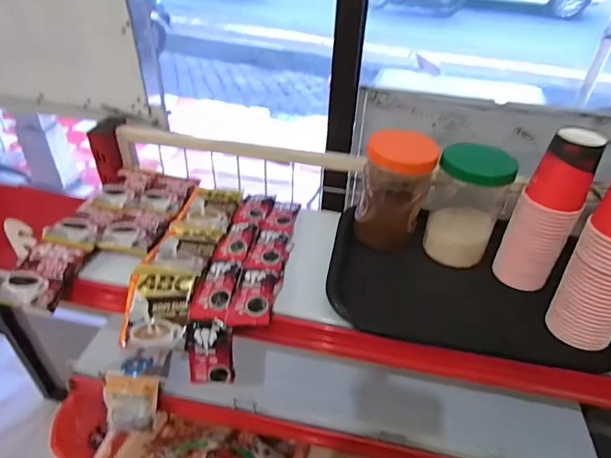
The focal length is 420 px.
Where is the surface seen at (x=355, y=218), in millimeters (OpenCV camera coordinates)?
(77, -16, 642)

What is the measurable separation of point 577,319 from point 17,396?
188.8cm

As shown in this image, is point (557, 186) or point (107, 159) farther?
point (107, 159)

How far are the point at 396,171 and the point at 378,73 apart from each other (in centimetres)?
238.4

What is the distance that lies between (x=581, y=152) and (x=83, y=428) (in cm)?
145.0

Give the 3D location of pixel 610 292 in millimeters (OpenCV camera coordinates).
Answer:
(336, 70, 463)

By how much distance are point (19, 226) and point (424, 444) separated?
1.094m

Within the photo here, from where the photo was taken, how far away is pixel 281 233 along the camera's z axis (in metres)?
0.639

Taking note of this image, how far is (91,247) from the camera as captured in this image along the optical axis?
598 millimetres

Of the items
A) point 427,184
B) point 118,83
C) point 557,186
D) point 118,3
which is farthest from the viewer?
point 118,83

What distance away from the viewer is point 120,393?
2.232 feet

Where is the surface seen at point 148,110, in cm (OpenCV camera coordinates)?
(-28.1, -21.3, 75.4)

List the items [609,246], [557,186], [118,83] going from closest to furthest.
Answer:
[609,246] → [557,186] → [118,83]

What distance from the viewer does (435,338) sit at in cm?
65.2

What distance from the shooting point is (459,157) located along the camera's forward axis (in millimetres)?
566

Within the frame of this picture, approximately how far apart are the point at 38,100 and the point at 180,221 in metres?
0.403

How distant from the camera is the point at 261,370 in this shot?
752mm

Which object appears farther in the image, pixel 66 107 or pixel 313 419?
pixel 66 107

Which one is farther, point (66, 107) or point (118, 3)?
point (66, 107)

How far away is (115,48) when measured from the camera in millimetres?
705

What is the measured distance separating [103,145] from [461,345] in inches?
27.06

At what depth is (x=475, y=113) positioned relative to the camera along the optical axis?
2.176 feet

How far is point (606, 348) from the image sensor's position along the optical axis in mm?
499
